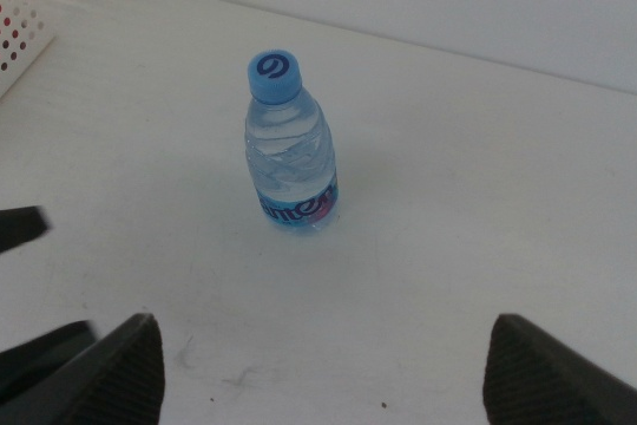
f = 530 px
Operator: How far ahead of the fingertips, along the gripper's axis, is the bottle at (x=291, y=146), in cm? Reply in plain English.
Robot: Moving straight along its axis, the tool tip reaches the level of the bottle at (x=291, y=146) after 24.4 cm.
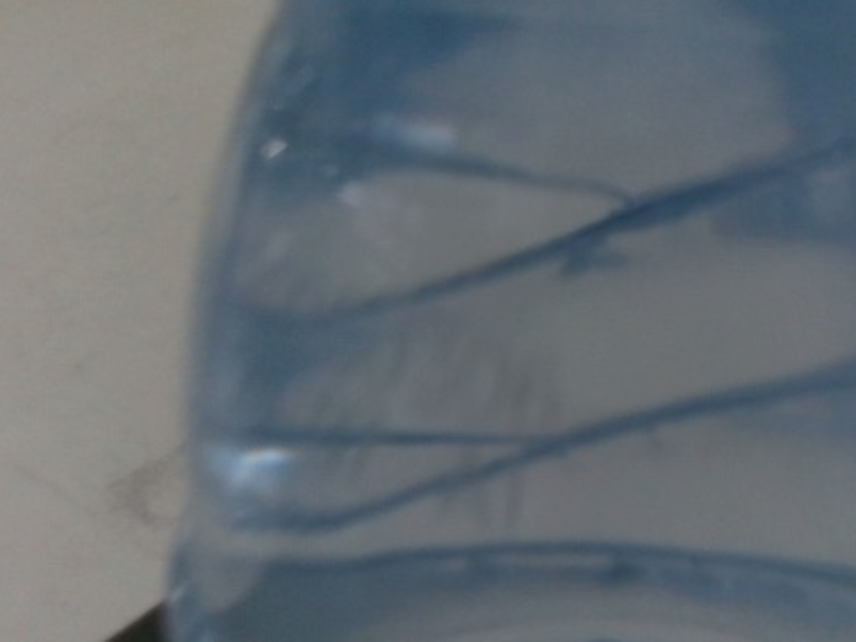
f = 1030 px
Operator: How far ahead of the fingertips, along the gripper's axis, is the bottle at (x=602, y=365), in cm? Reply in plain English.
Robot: Moving straight along its axis, the tool tip reaches the level of the bottle at (x=602, y=365) after 11.3 cm.
